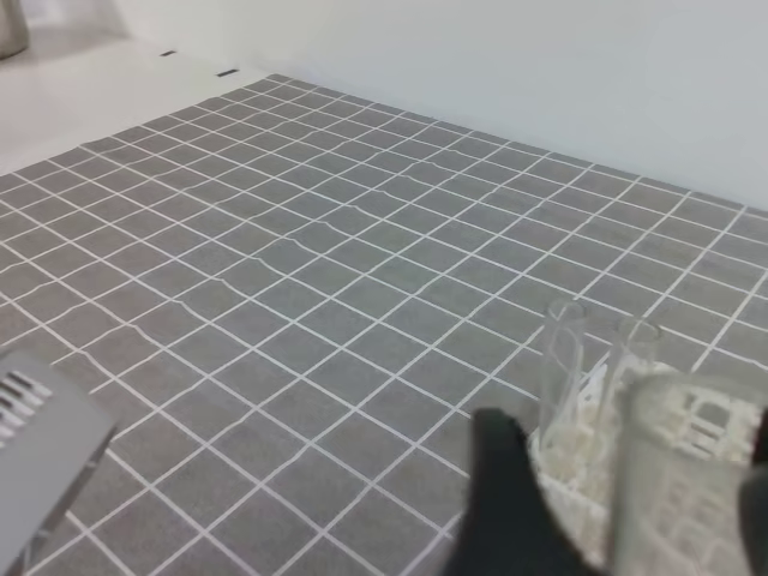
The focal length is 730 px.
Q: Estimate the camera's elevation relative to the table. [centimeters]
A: 30.3 cm.
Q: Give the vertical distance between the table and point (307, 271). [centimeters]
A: 0.0 cm.
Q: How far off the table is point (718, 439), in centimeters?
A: 5.9 cm.
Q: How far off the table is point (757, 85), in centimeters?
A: 10.1 cm.
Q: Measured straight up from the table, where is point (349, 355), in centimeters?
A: 0.0 cm.
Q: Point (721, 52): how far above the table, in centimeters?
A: 12.2 cm.
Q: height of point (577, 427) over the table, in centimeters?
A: 6.7 cm.
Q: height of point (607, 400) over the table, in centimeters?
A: 6.6 cm.
